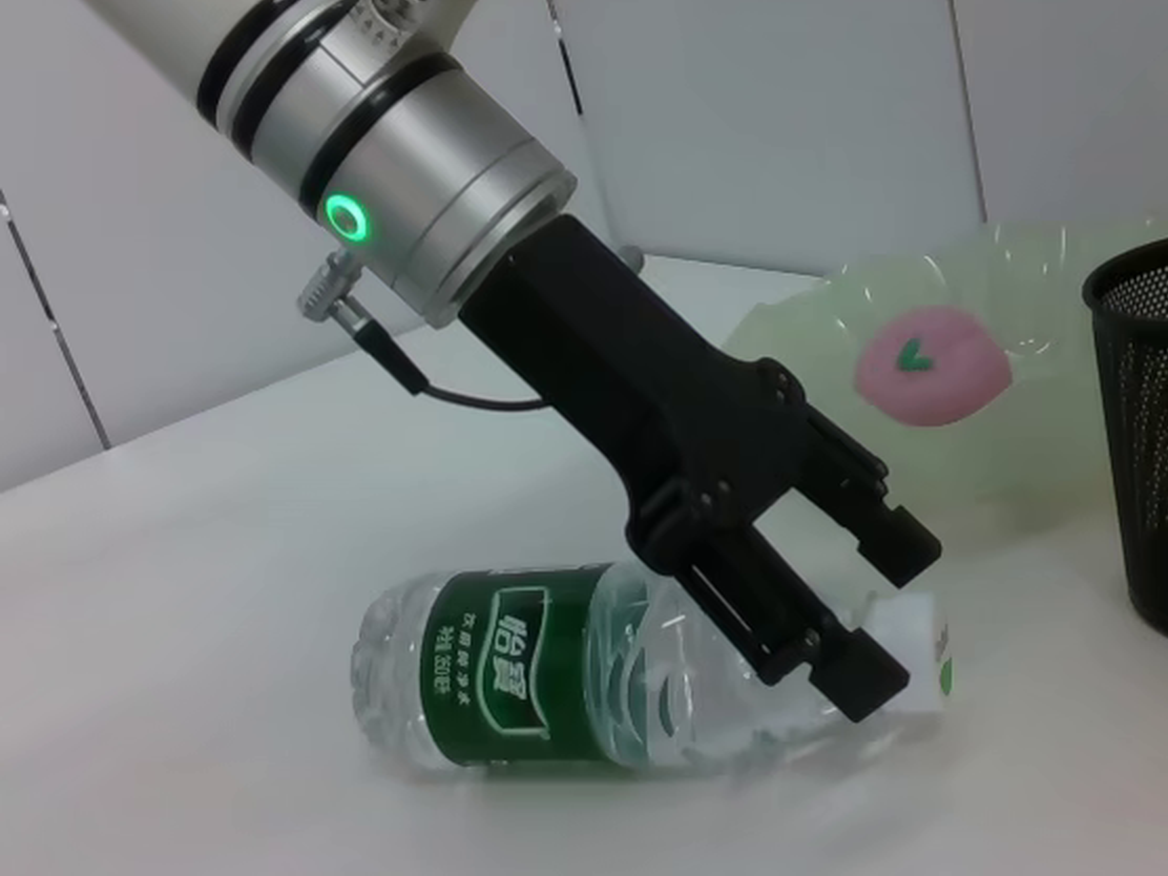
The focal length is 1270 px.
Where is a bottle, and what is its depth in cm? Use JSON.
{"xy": [572, 664], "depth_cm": 35.8}
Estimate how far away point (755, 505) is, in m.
0.308
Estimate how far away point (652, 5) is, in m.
0.860
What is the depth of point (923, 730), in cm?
37.0
